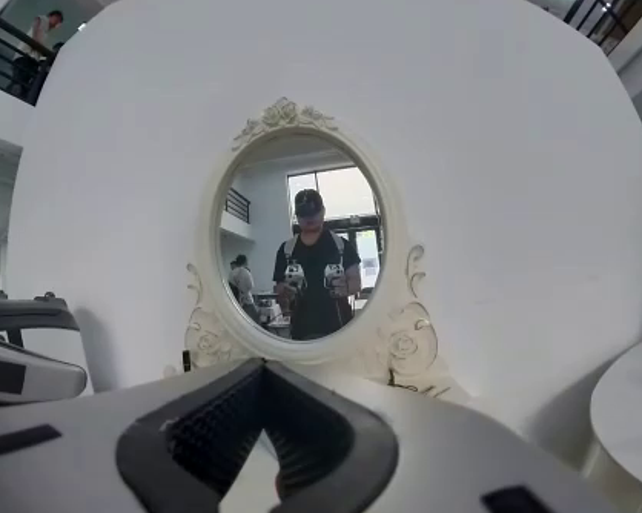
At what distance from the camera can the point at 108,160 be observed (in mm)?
606

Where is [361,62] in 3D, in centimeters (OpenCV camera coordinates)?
(15.2, -57.9, 59.0)

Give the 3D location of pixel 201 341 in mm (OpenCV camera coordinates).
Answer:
(-321, 244, 567)

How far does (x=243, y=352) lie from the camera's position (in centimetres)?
56.5

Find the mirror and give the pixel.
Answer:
[295, 248]

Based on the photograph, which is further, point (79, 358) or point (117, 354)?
point (117, 354)

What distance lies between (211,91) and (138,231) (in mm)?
529

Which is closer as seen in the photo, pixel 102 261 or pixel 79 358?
pixel 79 358

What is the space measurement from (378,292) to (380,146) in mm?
364

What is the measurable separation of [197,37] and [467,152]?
104.4 cm

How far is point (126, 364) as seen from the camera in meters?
0.578

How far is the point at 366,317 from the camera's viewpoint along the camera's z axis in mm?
555

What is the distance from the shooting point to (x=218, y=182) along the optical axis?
0.588m

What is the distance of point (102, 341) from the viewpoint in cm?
58.6

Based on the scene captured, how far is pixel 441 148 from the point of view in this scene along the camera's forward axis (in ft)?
1.863

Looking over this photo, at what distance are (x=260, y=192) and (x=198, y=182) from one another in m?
0.191

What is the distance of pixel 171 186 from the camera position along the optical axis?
23.38 inches
